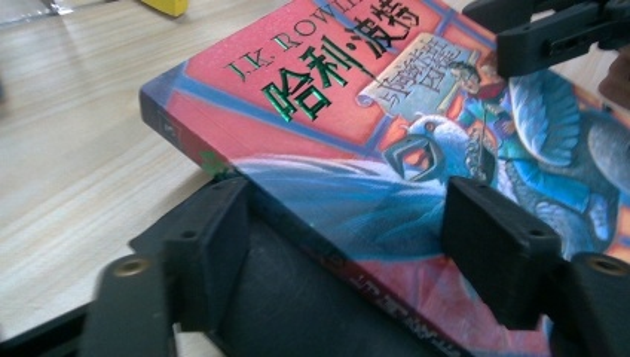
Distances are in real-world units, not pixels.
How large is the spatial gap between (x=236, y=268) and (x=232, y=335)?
0.68 inches

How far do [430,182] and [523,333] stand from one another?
5.0 centimetres

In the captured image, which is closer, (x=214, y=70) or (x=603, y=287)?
(x=603, y=287)

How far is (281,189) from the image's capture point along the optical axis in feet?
0.302

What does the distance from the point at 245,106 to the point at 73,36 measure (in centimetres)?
14.7

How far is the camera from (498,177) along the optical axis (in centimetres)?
12.2

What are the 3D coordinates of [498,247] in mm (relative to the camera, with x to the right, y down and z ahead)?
(39, 14, 67)

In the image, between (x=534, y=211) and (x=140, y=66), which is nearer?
(x=534, y=211)

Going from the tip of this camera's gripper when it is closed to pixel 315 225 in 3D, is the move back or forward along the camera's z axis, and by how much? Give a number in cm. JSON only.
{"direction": "back", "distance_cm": 2.4}

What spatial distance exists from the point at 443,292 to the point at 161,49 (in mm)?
196

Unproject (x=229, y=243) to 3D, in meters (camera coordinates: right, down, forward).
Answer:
(-0.021, 0.016, 0.078)

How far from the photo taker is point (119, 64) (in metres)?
0.178

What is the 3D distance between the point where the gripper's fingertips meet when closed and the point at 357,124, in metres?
0.027

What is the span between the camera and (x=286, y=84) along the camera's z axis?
11.5 cm

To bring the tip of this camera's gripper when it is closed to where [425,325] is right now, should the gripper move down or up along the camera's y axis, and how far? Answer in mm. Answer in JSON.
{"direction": "down", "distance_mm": 31}

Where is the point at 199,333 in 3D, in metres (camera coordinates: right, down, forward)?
(-0.040, 0.054, 0.111)

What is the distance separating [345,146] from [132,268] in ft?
0.226

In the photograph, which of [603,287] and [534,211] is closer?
[603,287]

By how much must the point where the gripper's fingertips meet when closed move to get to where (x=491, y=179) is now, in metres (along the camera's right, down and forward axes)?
(0.056, -0.007, 0.007)

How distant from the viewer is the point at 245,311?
8.6 cm

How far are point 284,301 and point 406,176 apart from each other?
5.4cm

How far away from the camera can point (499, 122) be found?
0.470ft

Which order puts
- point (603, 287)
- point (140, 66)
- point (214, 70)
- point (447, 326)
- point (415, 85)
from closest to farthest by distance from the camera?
point (603, 287), point (447, 326), point (214, 70), point (415, 85), point (140, 66)

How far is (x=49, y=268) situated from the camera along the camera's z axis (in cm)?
12.2

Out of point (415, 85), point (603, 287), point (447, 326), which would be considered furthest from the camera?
point (415, 85)

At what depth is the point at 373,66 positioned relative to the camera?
13.9 cm

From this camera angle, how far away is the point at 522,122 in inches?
5.82
